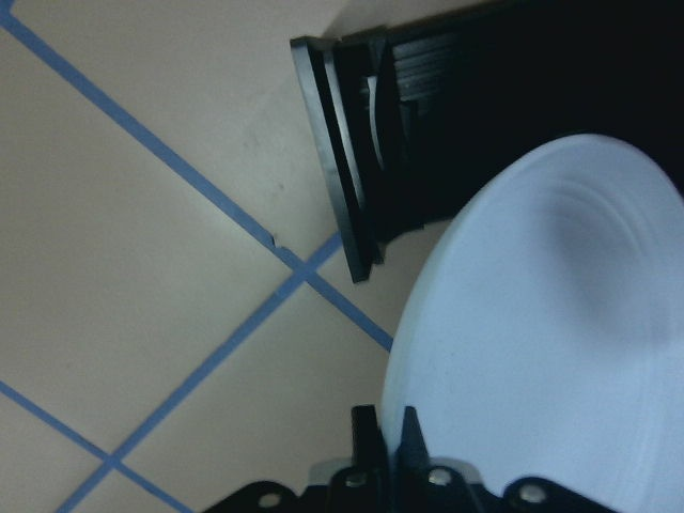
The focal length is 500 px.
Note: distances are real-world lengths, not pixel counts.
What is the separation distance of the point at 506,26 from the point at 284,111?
127 millimetres

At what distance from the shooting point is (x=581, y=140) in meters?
0.165

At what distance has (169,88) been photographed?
0.288 metres

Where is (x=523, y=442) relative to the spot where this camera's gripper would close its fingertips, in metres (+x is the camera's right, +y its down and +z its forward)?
(0.056, 0.014, 0.030)

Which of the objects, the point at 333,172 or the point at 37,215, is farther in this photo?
the point at 37,215

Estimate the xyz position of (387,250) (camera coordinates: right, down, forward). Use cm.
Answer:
(2.7, -0.5, 31.2)

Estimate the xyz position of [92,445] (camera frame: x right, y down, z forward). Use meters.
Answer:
(-0.199, 0.147, 0.390)

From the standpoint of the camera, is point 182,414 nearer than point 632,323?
No

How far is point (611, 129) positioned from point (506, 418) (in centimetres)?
16.8

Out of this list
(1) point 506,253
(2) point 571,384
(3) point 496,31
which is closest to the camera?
(1) point 506,253

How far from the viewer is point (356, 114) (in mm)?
258

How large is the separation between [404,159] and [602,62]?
11.0 cm

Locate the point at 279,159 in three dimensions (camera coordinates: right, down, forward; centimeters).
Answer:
(-3.9, -6.0, 29.9)

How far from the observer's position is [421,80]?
0.261 meters

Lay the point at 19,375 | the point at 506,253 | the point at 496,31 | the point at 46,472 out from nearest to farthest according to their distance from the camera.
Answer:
the point at 506,253
the point at 496,31
the point at 19,375
the point at 46,472

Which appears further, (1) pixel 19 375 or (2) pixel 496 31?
(1) pixel 19 375

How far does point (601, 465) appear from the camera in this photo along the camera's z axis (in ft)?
0.688

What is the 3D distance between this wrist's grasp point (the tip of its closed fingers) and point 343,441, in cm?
23.0

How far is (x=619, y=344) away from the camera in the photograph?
0.210 m

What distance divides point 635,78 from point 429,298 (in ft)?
0.641

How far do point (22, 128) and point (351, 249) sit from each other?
8.47 inches

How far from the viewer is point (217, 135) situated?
296 millimetres

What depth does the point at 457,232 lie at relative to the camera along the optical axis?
155 mm

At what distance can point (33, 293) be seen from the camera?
342 mm

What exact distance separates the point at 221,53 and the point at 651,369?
0.269 m

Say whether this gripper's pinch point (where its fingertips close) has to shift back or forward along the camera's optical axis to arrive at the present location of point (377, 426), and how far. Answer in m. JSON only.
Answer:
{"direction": "back", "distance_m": 0.019}

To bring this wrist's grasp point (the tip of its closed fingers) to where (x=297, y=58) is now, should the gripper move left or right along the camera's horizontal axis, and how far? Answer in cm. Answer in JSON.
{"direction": "left", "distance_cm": 3.5}
